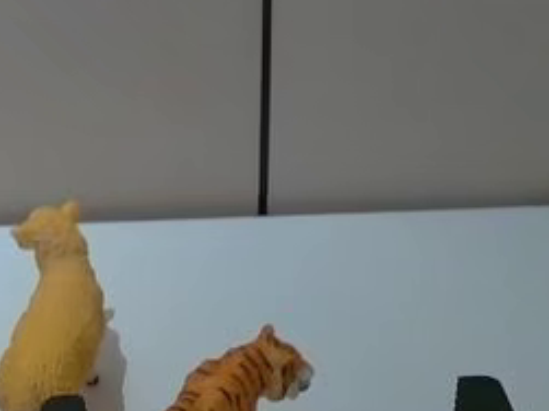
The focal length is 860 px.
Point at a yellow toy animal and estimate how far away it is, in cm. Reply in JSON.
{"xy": [51, 355], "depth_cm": 26.3}
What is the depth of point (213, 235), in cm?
40.8
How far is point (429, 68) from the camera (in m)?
0.387
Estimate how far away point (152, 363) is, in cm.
33.7
